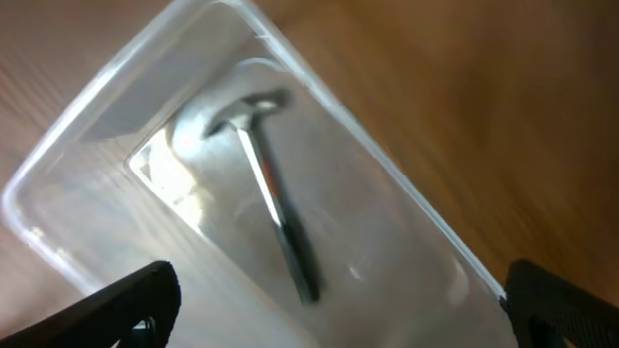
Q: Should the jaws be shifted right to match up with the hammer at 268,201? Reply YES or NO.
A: NO.
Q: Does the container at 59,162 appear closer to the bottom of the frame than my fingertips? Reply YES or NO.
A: NO.
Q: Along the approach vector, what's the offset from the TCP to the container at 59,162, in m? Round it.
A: Around 0.20 m.
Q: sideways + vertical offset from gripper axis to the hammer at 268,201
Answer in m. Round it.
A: 0.06 m to the left, 0.09 m down.
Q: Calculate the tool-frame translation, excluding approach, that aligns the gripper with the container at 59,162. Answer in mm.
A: 241 mm to the left, 55 mm down.
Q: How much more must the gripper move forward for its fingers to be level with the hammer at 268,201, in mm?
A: Around 190 mm.
